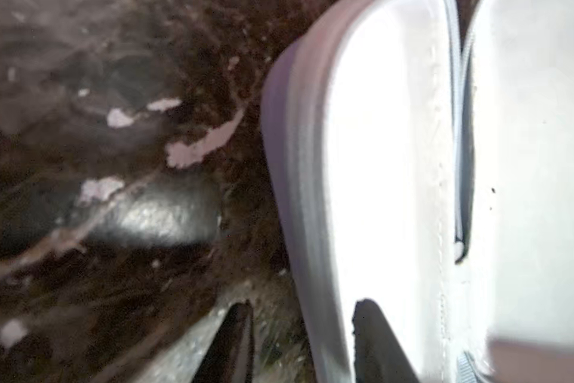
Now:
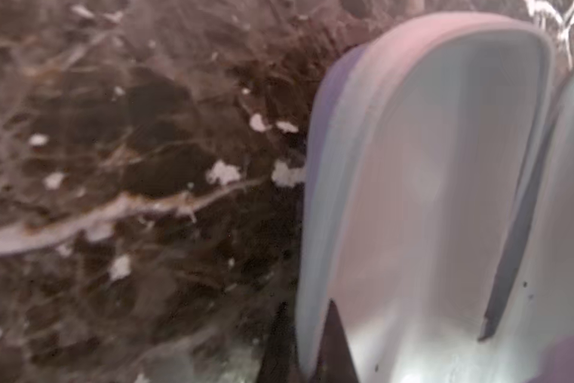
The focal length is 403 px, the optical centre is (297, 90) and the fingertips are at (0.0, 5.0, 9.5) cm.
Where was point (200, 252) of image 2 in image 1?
[111, 273]
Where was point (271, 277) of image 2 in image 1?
[213, 253]
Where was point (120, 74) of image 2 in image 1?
out of view
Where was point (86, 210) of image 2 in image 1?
out of view
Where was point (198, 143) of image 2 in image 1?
[45, 176]
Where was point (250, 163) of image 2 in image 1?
[131, 165]
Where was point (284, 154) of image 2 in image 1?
[174, 133]
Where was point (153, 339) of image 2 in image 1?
[93, 368]
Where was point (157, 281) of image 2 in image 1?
[68, 323]
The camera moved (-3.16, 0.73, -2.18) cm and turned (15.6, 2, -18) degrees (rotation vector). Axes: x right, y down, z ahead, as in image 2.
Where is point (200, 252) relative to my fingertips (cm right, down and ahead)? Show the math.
In image 1: (111, 273)
Lens distortion: small
Without the rotation = (111, 273) rotated by (-15.6, -2, 18) degrees = (-14, 344)
Shift in x = -14 - 200 = -214 px
Pixels from centre = -14 - 297 = -311 px
Depth = (focal length * move right - pixels from centre * move ahead) / shift = (403 * (-3.16) - (-311) * (-2.18)) / (-214) = (-1273.48 - 677.98) / (-214) = -1951.46 / (-214) = 9.1 cm
Right of the camera ~ -2.2 cm
Down from the camera ~ 3.4 cm
From the fingertips = (right, down, depth) - fingertips = (-2.2, 3.4, 9.1) - (0.0, 5.0, 9.5) = (-2.2, -1.6, -0.4) cm
Is that point where the fingertips would close? maybe
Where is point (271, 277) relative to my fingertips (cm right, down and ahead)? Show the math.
In image 1: (213, 253)
Lens distortion: small
Without the rotation = (213, 253) rotated by (-15.6, -2, 18) degrees = (111, 356)
Shift in x = 111 - 271 = -160 px
Pixels from centre = 111 - 297 = -186 px
Depth = (focal length * move right - pixels from centre * move ahead) / shift = (403 * (-3.16) - (-186) * (-2.18)) / (-160) = (-1273.48 - 405.48) / (-160) = -1678.96 / (-160) = 10.5 cm
Right of the camera ~ -0.7 cm
Down from the camera ~ 4.6 cm
From the fingertips = (right, down, depth) - fingertips = (-0.7, 4.6, 10.5) - (0.0, 5.0, 9.5) = (-0.7, -0.4, 1.0) cm
Is that point where the fingertips would close? maybe
